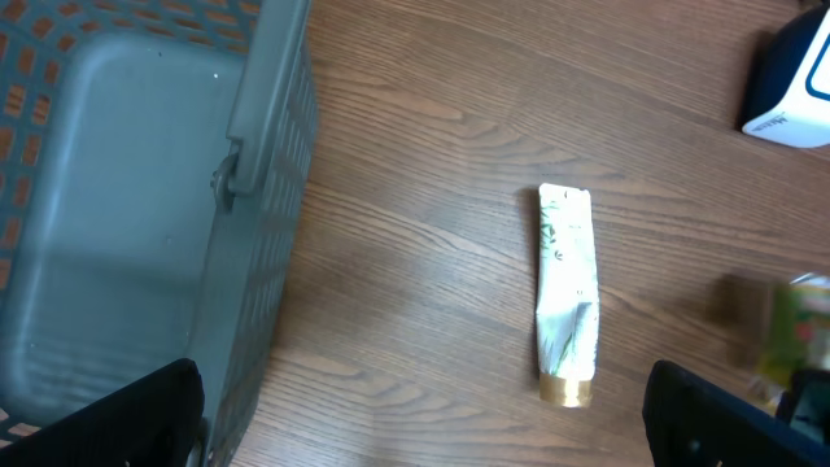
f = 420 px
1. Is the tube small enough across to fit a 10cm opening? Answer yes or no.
Yes.
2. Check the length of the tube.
Roughly 21.1cm.
